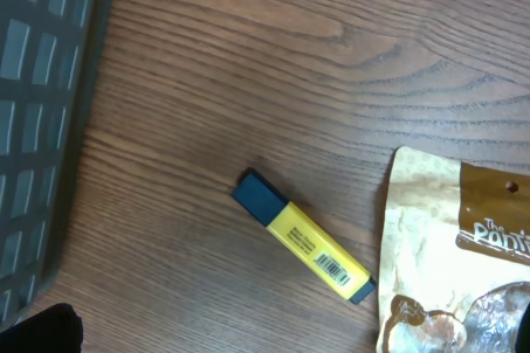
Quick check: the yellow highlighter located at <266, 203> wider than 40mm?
no
